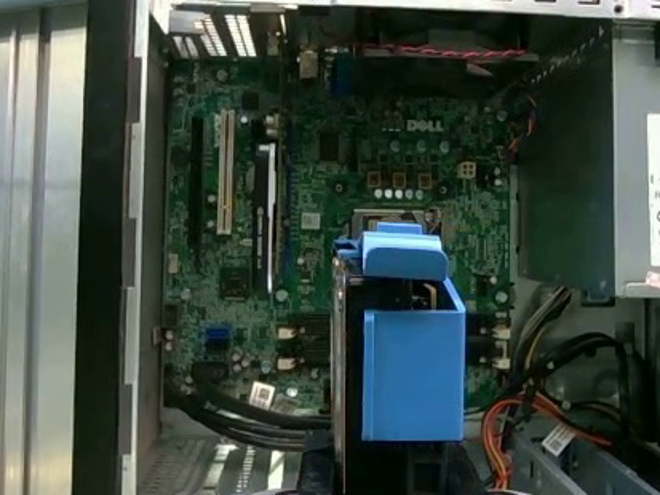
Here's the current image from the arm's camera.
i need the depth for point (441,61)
322 mm
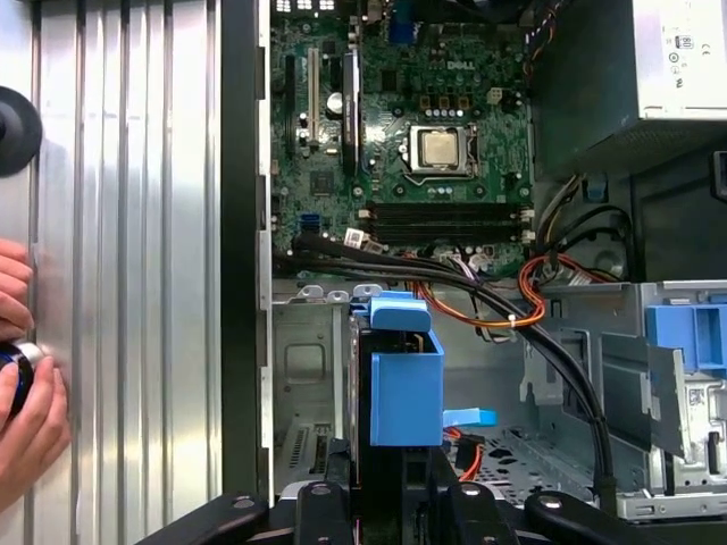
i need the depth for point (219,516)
95 mm
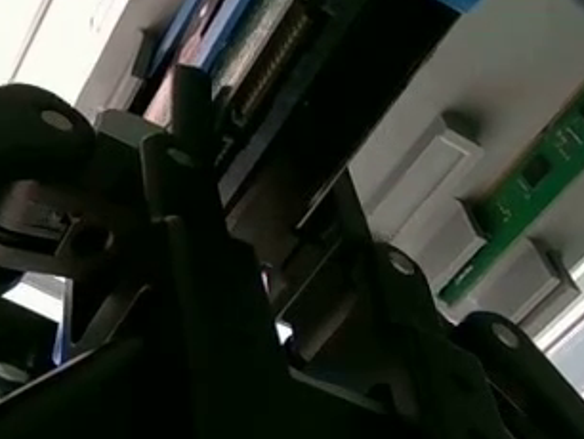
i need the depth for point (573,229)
314 mm
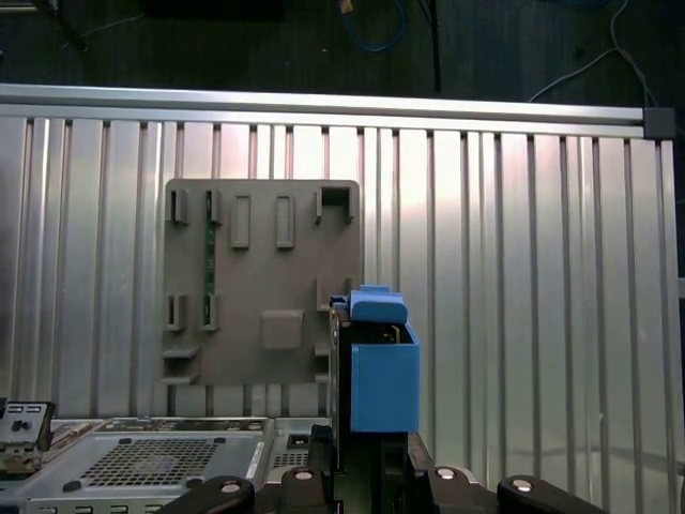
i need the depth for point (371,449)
121 mm
